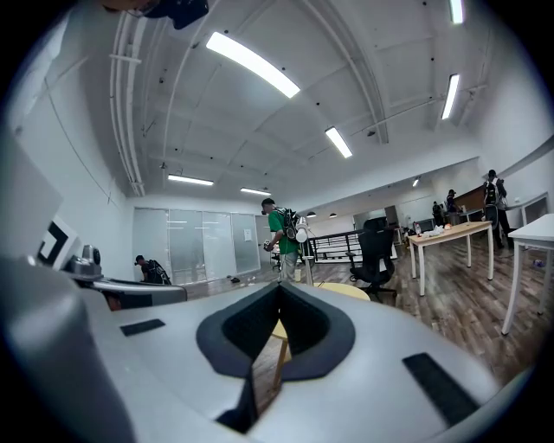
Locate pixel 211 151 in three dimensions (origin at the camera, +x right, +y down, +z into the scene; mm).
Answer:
(-1943, -1929, 3309)

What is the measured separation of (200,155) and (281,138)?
2415 mm

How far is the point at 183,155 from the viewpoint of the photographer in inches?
122.60

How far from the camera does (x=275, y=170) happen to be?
15.902 feet

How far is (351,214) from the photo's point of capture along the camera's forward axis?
22.208 ft

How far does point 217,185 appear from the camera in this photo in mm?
4732

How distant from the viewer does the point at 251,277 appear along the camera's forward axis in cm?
397.1

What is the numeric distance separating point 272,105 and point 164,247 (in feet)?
15.39

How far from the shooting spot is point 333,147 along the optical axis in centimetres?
356.6

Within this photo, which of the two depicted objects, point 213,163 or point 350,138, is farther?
point 213,163

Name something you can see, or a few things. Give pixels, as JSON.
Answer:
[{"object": "table", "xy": [346, 292]}, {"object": "lamp", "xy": [305, 243]}]

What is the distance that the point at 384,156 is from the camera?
304.2 centimetres

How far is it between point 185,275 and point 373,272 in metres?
4.63

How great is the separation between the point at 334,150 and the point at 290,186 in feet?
7.96

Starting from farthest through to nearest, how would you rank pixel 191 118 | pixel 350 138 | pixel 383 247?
pixel 350 138, pixel 191 118, pixel 383 247

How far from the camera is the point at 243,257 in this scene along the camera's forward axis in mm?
4824

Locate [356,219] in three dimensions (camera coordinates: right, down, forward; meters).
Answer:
(4.521, 0.060, 6.985)

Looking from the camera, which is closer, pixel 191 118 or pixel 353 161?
pixel 191 118
